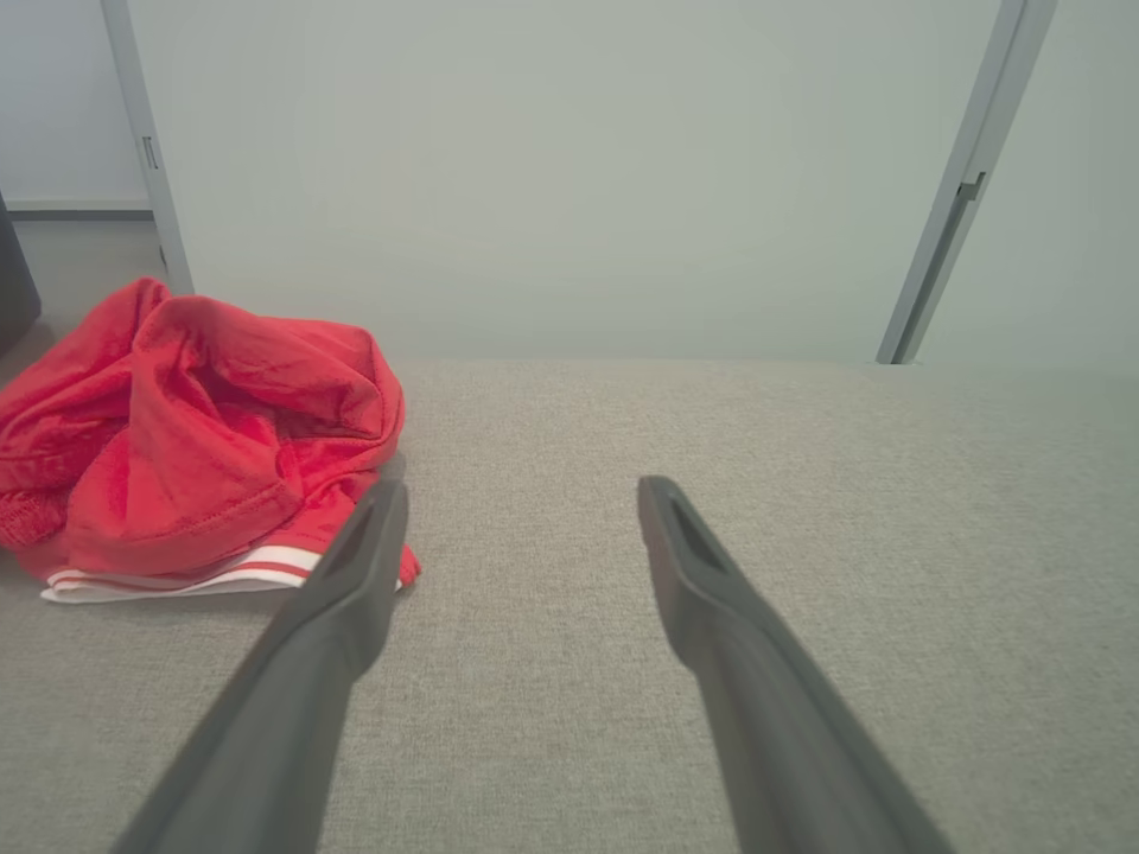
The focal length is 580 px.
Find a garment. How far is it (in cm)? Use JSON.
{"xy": [171, 458], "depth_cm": 22.5}
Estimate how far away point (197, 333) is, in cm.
24.9
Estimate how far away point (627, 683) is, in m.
0.232
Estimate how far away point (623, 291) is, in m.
0.790
